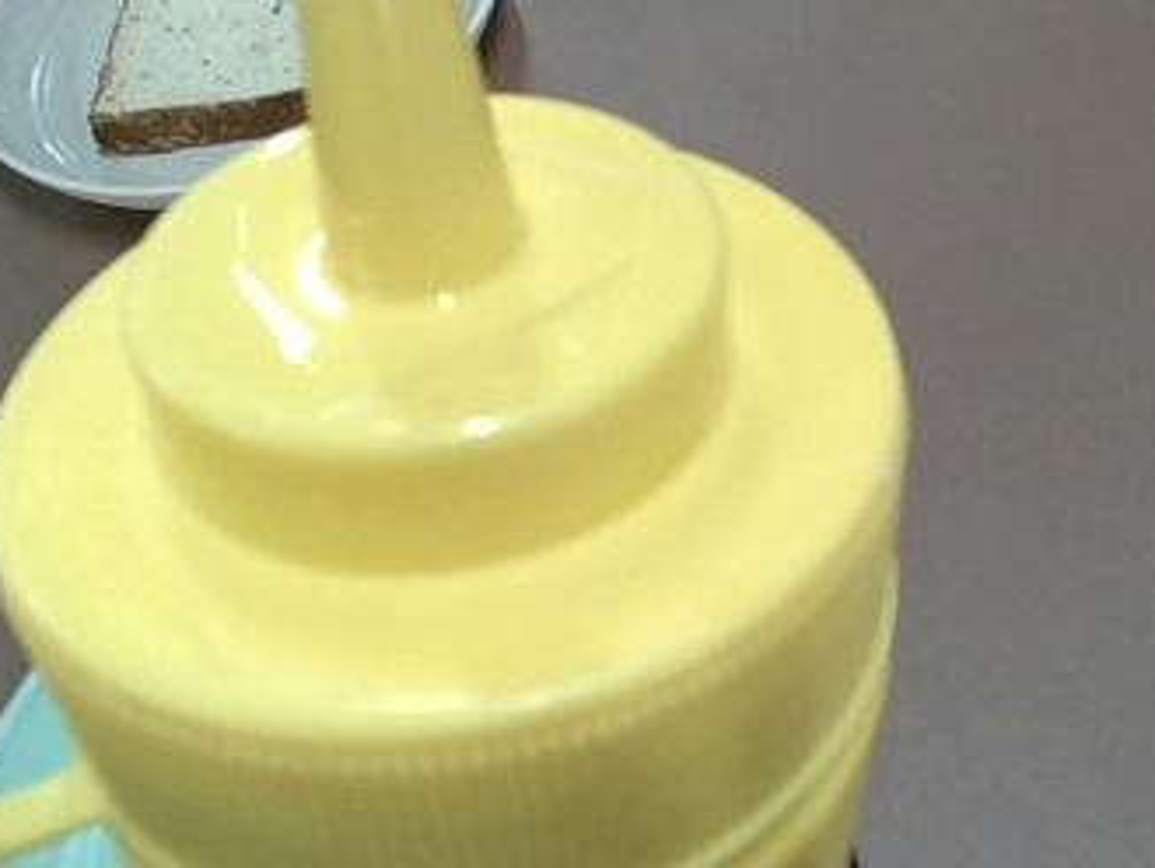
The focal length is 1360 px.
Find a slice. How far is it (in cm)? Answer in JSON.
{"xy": [208, 57], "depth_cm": 46.8}
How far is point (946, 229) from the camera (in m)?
0.408
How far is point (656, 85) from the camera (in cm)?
45.9
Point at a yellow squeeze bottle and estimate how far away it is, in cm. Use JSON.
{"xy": [442, 502], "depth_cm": 6.8}
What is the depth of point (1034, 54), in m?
0.446
